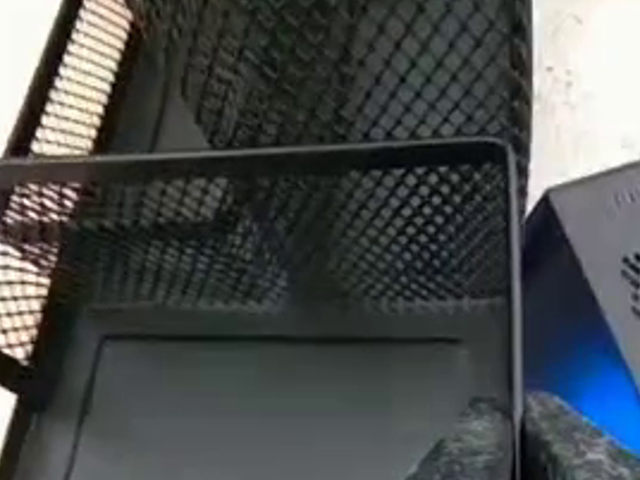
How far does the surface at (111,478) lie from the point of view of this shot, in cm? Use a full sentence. The range from the camera to the surface at (111,478) is 16.4 centimeters.
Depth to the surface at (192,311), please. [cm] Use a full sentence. Seen from the camera, the surface at (192,311) lies at a depth of 17.1 centimeters.
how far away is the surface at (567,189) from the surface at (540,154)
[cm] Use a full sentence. Going straight from the surface at (540,154) to the surface at (567,189) covers 67.9 centimeters.
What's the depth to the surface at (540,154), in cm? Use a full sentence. From where the picture was taken, the surface at (540,154) is about 119.4 centimeters away.
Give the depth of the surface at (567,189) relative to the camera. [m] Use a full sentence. The surface at (567,189) lies at roughly 0.545 meters from the camera.
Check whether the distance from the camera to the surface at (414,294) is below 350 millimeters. Yep.
